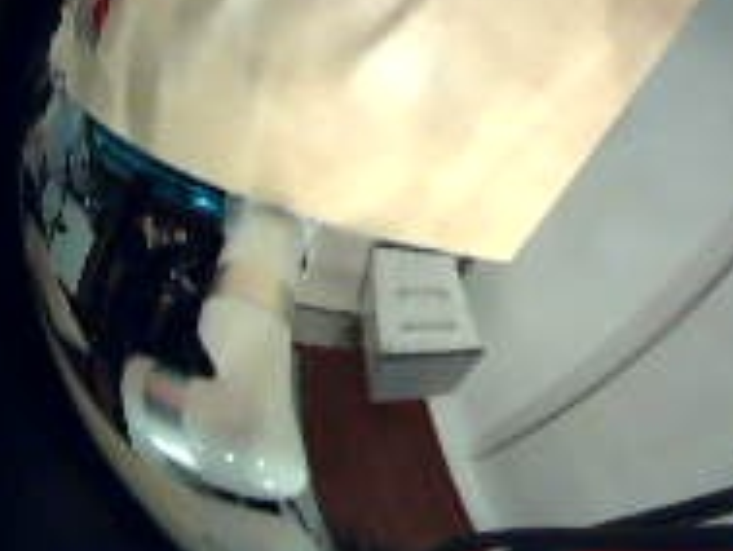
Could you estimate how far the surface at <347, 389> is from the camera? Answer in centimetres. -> 154.6
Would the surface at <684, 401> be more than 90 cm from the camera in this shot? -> Nope
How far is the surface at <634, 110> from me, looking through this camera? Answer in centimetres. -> 47.4
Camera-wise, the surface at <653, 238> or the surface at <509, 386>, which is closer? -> surface at <653, 238>
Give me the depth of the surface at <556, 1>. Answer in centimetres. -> 14.7
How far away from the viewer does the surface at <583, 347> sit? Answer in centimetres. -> 72.7
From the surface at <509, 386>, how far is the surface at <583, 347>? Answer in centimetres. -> 39.5
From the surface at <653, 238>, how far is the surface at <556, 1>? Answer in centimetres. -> 66.2
